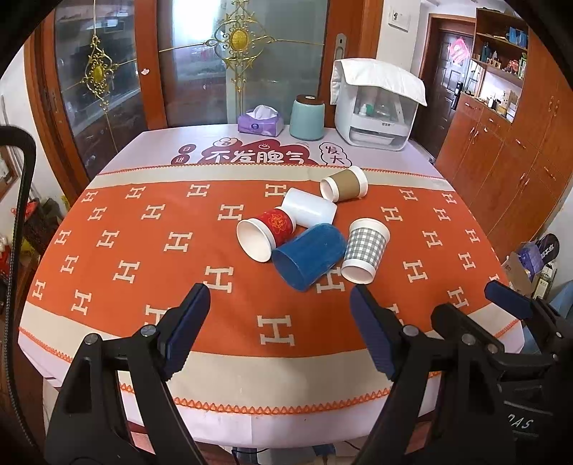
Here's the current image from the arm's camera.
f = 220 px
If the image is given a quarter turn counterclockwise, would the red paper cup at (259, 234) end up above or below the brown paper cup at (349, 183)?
below
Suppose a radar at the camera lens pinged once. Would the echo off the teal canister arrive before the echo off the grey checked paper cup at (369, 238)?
no
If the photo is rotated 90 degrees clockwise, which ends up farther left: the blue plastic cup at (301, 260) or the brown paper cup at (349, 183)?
the blue plastic cup
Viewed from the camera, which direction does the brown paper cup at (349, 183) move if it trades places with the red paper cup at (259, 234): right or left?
left
